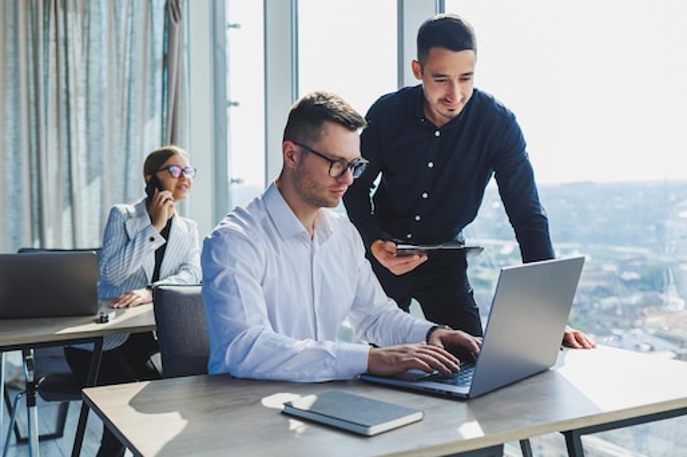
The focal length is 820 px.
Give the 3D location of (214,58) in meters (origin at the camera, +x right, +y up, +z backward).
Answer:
(-0.89, 1.18, -5.66)

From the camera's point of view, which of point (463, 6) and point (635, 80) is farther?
point (463, 6)

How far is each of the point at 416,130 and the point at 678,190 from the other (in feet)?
2.63

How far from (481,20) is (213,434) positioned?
2.13m

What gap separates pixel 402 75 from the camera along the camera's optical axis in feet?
11.0

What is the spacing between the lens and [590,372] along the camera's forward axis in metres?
1.86

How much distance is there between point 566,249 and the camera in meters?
2.73

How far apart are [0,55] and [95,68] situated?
1.89 feet

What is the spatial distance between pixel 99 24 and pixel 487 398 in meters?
4.49

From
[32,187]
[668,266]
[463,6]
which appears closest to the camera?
[668,266]

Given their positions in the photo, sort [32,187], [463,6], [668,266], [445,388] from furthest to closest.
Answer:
[32,187] → [463,6] → [668,266] → [445,388]

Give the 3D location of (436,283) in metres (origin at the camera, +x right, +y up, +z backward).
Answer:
(0.30, -0.18, -2.67)

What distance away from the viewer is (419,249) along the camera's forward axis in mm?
2226

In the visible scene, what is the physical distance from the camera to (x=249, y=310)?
1.84 m

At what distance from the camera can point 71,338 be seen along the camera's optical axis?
8.54 feet

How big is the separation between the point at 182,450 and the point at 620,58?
1.82m

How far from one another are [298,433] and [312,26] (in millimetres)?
3261

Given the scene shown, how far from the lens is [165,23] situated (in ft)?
18.2

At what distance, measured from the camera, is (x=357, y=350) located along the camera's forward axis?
1.76 metres

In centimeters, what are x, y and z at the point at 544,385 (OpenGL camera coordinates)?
(42, -33, -173)

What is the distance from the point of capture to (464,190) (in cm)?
260

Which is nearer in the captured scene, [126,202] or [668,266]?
[668,266]

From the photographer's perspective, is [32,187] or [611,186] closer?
[611,186]
